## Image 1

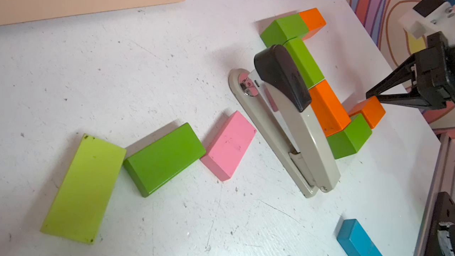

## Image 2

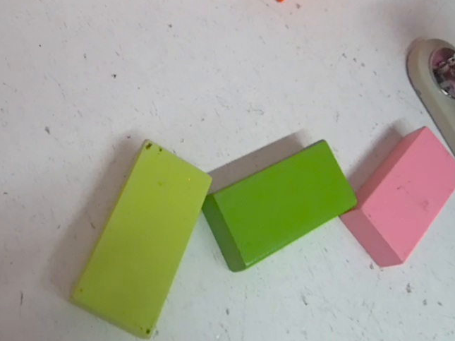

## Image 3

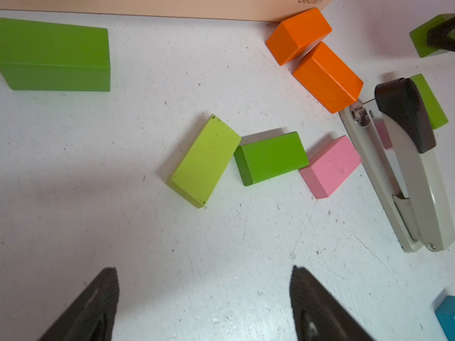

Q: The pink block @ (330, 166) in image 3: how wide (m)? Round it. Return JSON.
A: {"answer_m": 0.03}
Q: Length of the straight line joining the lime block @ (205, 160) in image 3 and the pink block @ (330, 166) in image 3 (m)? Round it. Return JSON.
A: {"answer_m": 0.12}
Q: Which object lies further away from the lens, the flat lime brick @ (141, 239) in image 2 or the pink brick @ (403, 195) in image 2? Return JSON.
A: {"answer": "pink brick"}
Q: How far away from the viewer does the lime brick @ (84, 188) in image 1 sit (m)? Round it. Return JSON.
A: {"answer_m": 0.15}
